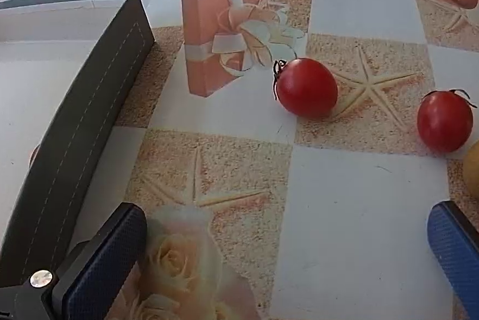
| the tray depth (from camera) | 106mm |
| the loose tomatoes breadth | 25mm |
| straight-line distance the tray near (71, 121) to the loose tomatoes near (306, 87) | 90mm |
